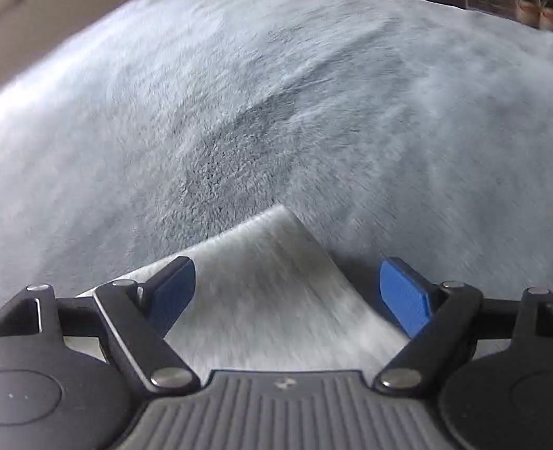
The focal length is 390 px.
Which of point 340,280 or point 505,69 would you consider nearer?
point 340,280

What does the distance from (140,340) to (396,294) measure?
0.240 ft

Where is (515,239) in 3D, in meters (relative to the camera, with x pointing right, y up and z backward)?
(0.124, -0.010, -0.176)

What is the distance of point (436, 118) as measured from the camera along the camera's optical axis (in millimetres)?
247

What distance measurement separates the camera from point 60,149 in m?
0.38

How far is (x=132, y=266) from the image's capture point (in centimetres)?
23.8

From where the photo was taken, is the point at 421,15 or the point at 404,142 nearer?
the point at 404,142

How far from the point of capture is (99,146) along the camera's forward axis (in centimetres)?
35.1

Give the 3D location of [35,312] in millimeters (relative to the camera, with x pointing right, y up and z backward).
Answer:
(-56, -22, -78)

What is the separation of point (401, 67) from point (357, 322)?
232 millimetres

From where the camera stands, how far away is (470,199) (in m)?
0.20

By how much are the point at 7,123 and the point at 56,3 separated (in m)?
1.06

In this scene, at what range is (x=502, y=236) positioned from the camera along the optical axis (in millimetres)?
179

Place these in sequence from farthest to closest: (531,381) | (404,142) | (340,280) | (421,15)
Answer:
(421,15) → (404,142) → (340,280) → (531,381)

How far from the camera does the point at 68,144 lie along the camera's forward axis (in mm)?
377

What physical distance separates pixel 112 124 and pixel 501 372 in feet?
1.32

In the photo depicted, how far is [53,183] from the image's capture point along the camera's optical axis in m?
0.33

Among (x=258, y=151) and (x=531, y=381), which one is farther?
(x=258, y=151)

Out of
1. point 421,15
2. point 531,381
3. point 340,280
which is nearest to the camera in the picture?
point 531,381

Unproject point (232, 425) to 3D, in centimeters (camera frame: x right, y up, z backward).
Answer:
(-0.6, -2.9, -5.0)

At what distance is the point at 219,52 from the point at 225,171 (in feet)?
0.69

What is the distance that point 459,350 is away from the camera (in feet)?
0.22
